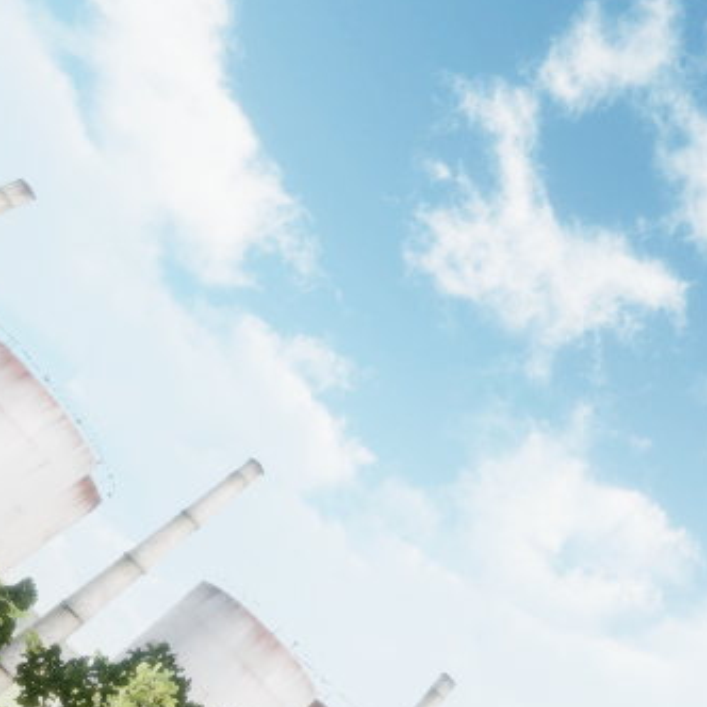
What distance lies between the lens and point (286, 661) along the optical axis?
4915 centimetres

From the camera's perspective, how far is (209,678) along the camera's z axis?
155 feet

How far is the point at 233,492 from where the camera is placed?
54.1 metres

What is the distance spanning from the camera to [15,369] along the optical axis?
50.2m

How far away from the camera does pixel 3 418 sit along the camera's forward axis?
49.0 metres

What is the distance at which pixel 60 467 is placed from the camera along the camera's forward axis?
5190 centimetres

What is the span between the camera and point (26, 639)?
24.5 meters

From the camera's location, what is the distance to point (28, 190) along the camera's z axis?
180 feet
